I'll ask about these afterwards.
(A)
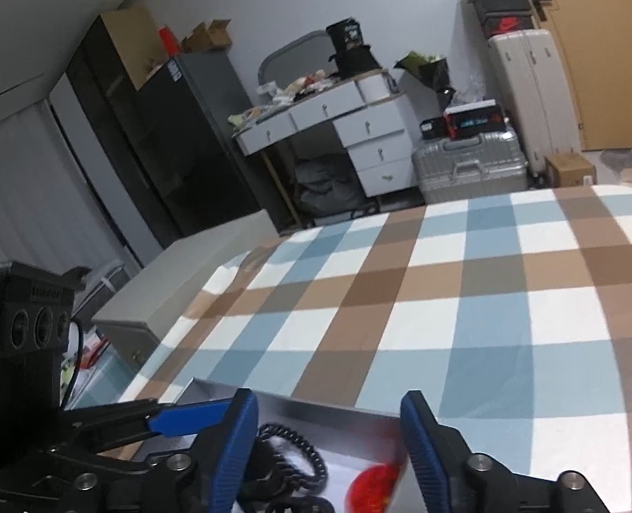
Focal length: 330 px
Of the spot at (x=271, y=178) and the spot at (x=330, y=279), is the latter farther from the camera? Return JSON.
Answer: {"value": false}
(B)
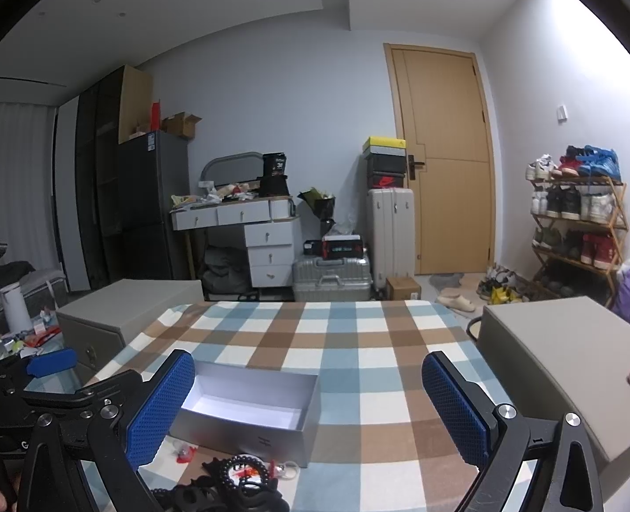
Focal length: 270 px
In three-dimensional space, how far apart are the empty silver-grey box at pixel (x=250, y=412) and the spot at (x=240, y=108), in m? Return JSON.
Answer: {"value_m": 2.42}
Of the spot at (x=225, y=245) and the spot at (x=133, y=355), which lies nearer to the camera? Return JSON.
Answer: {"value": "spot at (x=133, y=355)"}
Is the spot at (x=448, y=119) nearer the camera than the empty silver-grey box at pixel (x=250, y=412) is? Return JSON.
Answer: {"value": false}
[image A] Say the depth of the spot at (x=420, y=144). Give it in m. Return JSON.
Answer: {"value_m": 1.36}
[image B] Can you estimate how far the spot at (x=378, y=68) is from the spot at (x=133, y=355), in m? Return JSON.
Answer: {"value_m": 2.52}
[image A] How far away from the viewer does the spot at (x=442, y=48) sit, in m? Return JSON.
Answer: {"value_m": 1.52}
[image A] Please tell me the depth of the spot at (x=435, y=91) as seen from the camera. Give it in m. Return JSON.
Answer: {"value_m": 1.57}
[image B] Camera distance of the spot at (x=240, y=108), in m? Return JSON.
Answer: {"value_m": 2.10}
